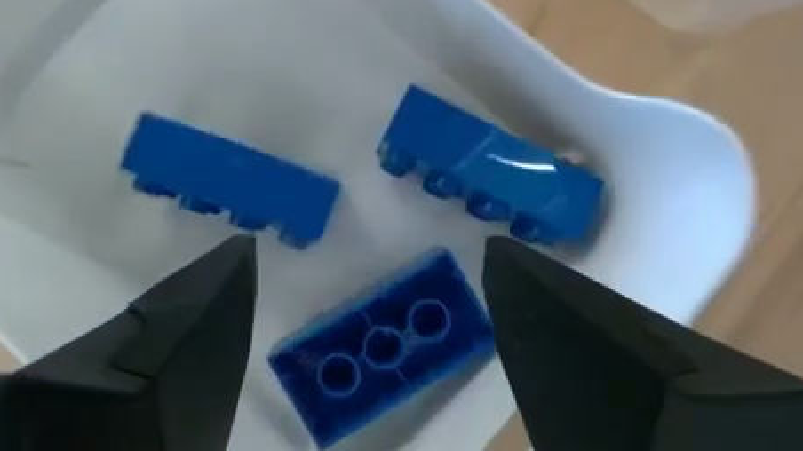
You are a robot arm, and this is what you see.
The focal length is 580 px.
- Would pulling the blue brick at (526,189) to the left bring it closer to the centre of the photo?
- yes
- If the screen darkens row by row starting at the top, which of the blue brick at (526,189) or the blue block at (407,331) goes dark first?
- the blue brick
- Would cropping away the left half of the photo leave the blue brick at (526,189) in it?
- yes
